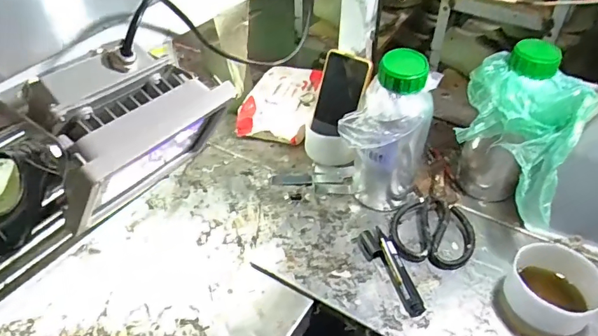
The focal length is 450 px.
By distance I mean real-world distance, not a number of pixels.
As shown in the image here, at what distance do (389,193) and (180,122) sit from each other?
406mm

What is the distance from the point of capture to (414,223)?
0.618m

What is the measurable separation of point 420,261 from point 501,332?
0.118 metres

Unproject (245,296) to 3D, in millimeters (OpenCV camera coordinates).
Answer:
(-64, 152, 537)

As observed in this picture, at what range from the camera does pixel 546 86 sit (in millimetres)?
546

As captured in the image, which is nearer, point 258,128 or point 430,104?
point 430,104

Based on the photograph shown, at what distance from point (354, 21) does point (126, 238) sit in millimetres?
433

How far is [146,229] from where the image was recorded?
24.28 inches

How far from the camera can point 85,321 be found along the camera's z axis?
20.20 inches

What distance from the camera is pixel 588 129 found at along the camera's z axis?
592 millimetres

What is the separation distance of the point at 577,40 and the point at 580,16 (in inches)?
4.35

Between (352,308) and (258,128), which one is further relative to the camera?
(258,128)

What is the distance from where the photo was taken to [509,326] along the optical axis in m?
0.513

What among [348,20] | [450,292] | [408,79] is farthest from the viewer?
[348,20]

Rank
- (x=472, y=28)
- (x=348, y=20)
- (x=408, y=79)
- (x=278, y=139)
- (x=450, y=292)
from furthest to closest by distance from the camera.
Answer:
(x=472, y=28) → (x=278, y=139) → (x=348, y=20) → (x=450, y=292) → (x=408, y=79)

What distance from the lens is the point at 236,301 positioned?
0.532m

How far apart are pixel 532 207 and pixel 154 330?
1.496ft

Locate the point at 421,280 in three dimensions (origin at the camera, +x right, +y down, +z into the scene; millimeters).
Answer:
(149, 137, 550)

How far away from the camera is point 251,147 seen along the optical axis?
29.40 inches

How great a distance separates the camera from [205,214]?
63.8cm

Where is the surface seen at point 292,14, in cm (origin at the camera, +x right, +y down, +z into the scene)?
(-1.7, -42.9, 126.6)

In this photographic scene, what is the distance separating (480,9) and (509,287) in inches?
27.66
